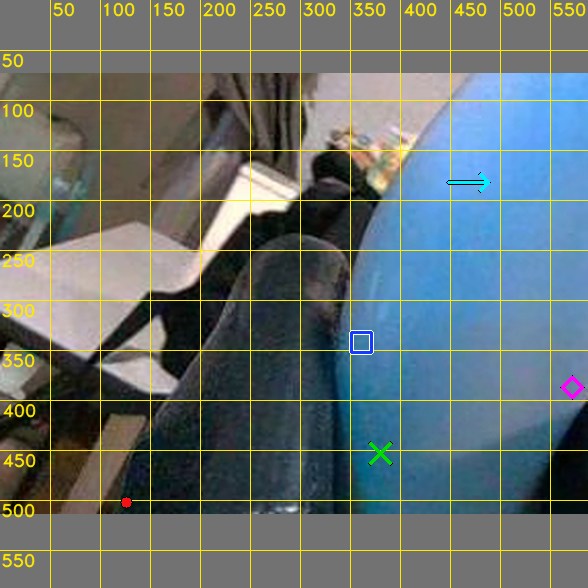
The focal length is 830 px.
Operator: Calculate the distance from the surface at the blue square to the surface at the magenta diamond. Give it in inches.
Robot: approximately 0.6 inches
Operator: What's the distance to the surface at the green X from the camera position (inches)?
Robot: approximately 2.5 inches
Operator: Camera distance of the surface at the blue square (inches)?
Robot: approximately 2.5 inches
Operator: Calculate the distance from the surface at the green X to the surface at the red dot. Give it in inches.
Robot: approximately 0.8 inches
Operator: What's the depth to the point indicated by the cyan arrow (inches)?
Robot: approximately 2.4 inches
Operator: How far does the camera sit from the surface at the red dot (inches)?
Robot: approximately 2.6 inches
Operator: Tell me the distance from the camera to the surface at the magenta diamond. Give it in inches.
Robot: approximately 2.4 inches
